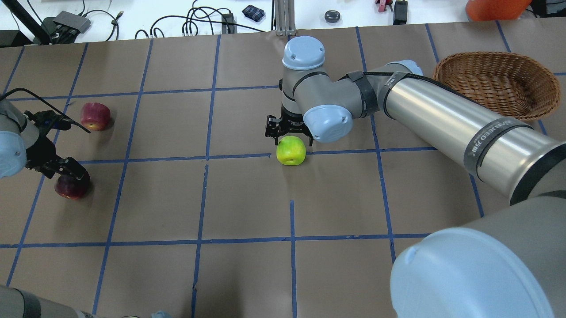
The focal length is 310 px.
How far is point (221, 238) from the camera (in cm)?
79.6
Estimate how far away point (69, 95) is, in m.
1.021
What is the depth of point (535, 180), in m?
0.282
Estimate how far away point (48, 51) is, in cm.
110.7
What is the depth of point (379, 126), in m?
0.906
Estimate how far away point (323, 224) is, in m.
0.797
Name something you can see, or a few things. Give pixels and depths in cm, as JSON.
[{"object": "dark round puck", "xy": [332, 16], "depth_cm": 117.5}, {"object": "bright red apple", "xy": [95, 116], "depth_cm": 90.3}, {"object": "grey usb hub", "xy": [64, 28], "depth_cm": 122.3}, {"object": "aluminium frame post", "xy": [284, 14], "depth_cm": 99.1}, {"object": "black power adapter", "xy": [400, 7], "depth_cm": 117.6}, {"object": "blue checkered pouch", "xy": [256, 14], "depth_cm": 120.8}]
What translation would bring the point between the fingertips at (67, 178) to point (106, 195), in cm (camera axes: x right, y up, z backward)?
7.3, -5.3, -5.3
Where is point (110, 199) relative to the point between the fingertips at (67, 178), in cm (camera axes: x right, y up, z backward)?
8.7, -6.3, -4.8
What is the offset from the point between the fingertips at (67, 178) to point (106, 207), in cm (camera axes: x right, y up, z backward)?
8.2, -8.2, -3.4
